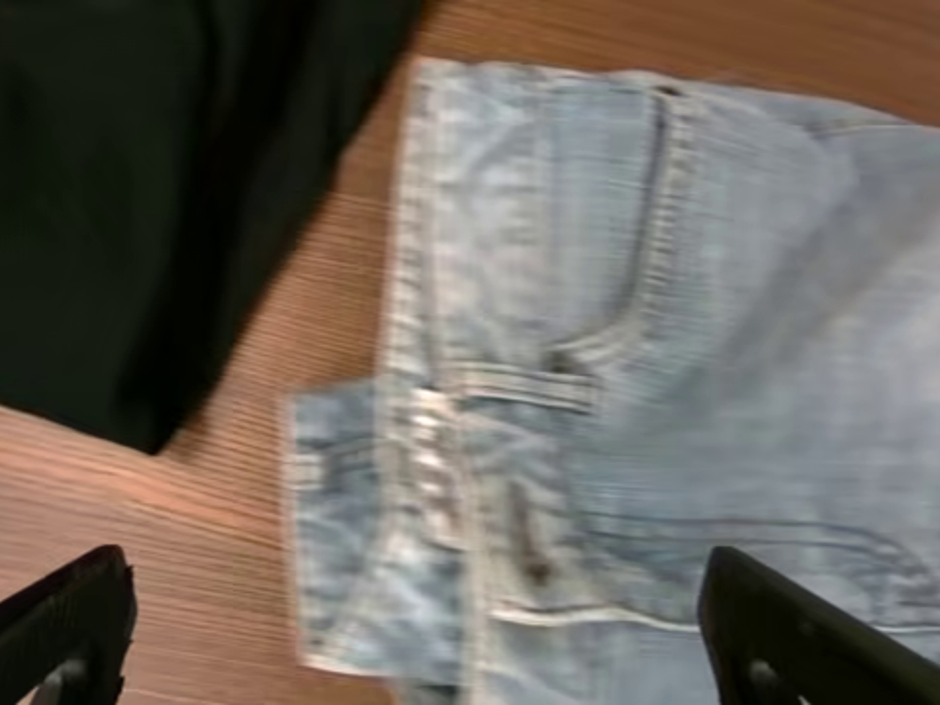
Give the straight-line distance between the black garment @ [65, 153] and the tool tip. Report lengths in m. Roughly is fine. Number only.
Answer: 0.19
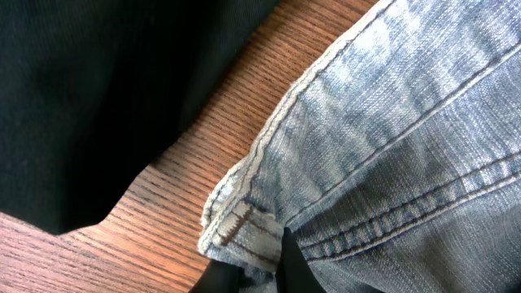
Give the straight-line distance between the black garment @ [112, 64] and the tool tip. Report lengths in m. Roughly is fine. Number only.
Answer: 0.07
